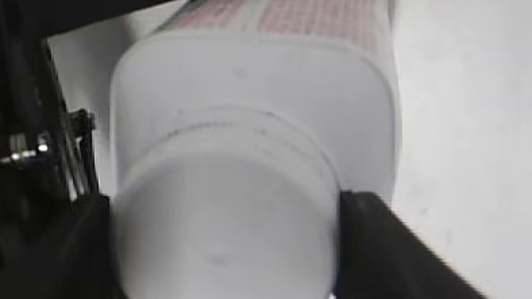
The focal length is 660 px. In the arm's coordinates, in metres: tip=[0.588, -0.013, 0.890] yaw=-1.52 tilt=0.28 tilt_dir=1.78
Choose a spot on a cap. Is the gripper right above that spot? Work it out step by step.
Cap: at (224, 257)
Going straight down, the gripper lands at: (227, 243)
Gap right in the picture ≈ 0.004 m
Gap up in the picture ≈ 0.010 m (measured in the arm's xy plane; from this camera angle, the point appears below the landing spot)
Picture right, in the arm's axes = (cos(yaw), sin(yaw)) = (cos(-1.52), sin(-1.52)) = (0.051, -0.999)
Picture up, in the arm's axes = (-sin(yaw), cos(yaw)) = (0.999, 0.051)
Move = gap right · picture right + gap up · picture up = 0.004 · (0.051, -0.999) + 0.010 · (0.999, 0.051) = (0.010, -0.003) m
Target = tip + move = (0.588, -0.013) + (0.010, -0.003) = (0.598, -0.016) m
Length of the move = √(0.010² + (-0.003)²) = 0.010 m
Lined up (within 0.02 m)? 0.010 < 0.02, so yes
